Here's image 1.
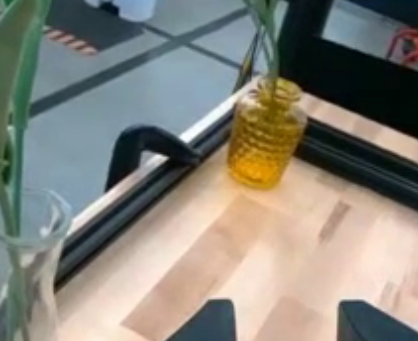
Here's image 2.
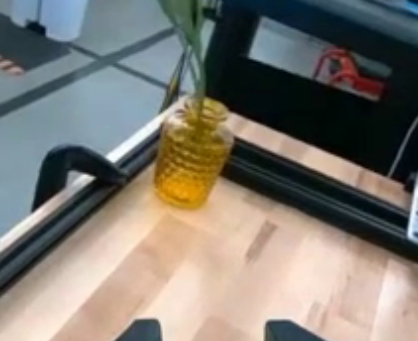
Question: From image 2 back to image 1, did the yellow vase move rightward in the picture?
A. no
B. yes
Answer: B.

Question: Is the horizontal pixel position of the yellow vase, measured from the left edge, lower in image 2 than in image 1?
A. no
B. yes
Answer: B.

